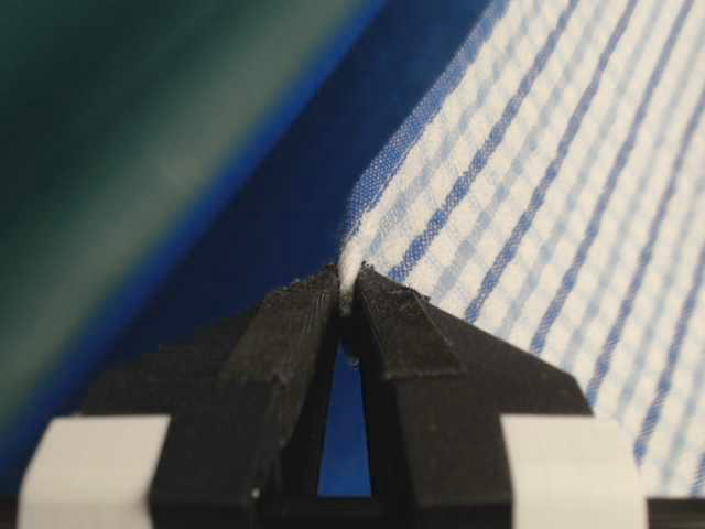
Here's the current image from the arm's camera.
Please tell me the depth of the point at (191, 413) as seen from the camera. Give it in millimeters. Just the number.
88
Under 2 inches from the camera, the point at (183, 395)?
no
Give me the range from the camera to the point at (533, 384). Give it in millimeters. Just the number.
93
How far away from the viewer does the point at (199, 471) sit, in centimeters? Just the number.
7.7
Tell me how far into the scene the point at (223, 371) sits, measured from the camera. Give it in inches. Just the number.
3.8
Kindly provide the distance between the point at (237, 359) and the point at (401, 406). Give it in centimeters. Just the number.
2.6
